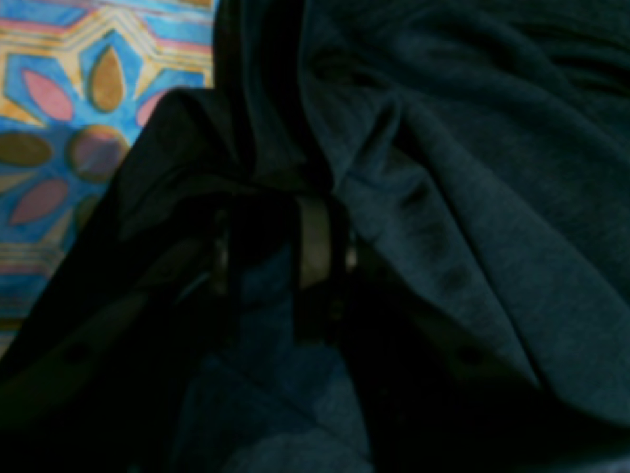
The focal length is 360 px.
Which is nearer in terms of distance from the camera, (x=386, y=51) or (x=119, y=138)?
(x=119, y=138)

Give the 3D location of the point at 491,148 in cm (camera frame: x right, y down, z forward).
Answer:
(6.9, -3.5, 14.9)

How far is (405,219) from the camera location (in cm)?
13.4

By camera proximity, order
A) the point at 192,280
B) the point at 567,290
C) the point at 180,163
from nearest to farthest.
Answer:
1. the point at 192,280
2. the point at 180,163
3. the point at 567,290

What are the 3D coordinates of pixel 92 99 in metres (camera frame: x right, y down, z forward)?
(-0.066, -0.041, 0.100)

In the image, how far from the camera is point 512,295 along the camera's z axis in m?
0.146

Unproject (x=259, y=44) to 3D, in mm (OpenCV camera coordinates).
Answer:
(-18, -60, 110)

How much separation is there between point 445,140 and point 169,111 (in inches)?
3.82

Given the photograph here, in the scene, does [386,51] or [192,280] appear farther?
[386,51]

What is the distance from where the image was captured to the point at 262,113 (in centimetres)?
11.0

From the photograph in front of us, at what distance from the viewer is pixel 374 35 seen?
0.411 ft

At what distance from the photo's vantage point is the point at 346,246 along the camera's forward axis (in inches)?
3.56

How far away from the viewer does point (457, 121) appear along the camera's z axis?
14.5 centimetres

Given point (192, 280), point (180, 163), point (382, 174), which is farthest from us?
point (382, 174)

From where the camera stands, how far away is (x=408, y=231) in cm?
13.5

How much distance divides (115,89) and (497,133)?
0.460 feet

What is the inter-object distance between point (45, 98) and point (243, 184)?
62mm

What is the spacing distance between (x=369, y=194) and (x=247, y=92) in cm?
5.3

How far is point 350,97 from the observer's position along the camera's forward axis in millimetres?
120

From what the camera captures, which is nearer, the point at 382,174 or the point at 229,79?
the point at 229,79

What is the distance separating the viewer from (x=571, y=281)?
0.499 feet

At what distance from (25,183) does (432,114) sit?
0.136 m

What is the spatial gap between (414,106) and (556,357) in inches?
4.43
